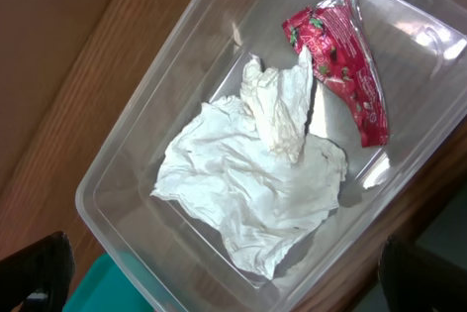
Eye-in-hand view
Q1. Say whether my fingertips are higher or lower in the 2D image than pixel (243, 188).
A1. Lower

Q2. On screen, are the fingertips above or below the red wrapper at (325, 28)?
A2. Below

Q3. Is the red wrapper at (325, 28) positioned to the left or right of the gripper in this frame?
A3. Right

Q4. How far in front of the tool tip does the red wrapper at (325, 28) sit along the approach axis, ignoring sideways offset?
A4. 226 mm

